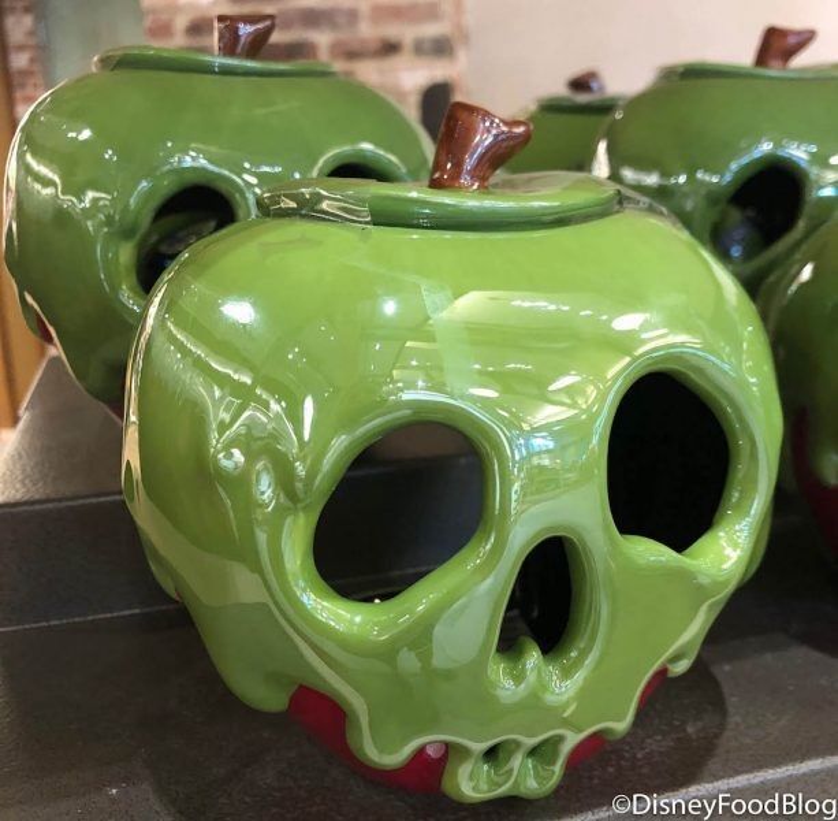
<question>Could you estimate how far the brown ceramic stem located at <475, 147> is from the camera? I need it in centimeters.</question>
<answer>39.5 centimeters</answer>
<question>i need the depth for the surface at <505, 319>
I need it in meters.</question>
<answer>0.367 meters</answer>
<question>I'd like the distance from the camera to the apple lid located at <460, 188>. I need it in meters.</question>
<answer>0.394 meters</answer>
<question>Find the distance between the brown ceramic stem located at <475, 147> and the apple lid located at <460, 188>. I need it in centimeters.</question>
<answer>1.2 centimeters</answer>
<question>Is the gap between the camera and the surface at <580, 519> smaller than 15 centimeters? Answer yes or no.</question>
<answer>No</answer>
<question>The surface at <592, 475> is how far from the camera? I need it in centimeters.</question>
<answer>37.0 centimeters</answer>
